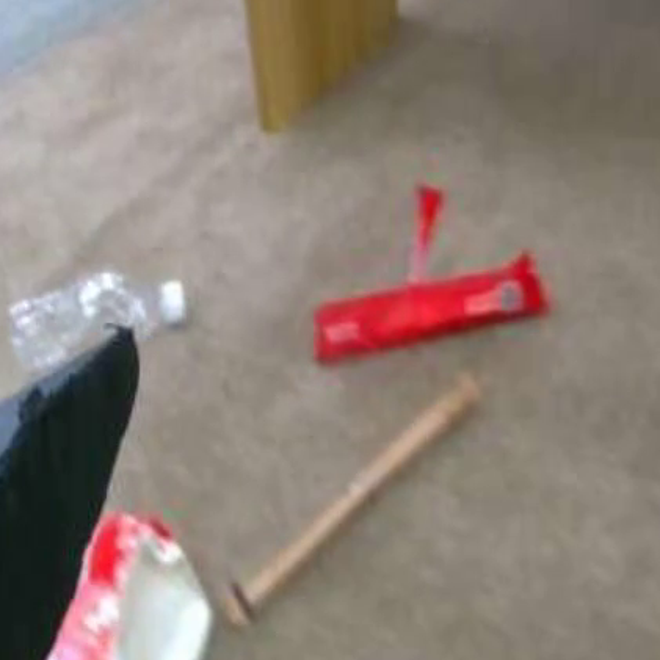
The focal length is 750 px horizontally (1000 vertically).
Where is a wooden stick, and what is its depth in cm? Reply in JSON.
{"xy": [245, 601], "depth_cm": 53.0}
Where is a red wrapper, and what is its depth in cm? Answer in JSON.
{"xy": [417, 311], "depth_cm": 69.8}
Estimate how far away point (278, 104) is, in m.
1.031
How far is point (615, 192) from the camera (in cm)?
86.2
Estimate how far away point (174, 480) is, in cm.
62.4
